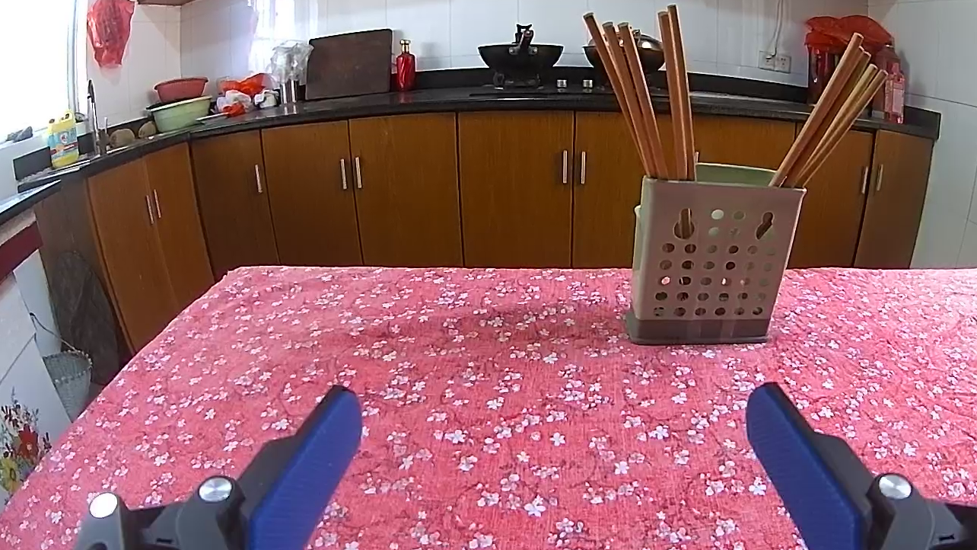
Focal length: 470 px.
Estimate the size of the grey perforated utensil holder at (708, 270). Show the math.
True span ≈ 14.9 cm
Edges: (707, 342), (723, 164)
Apparent span = √((723 − 707)² + (342 − 164)²) = 179 px
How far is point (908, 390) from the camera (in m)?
0.291
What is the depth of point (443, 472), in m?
0.242
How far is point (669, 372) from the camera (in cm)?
33.6
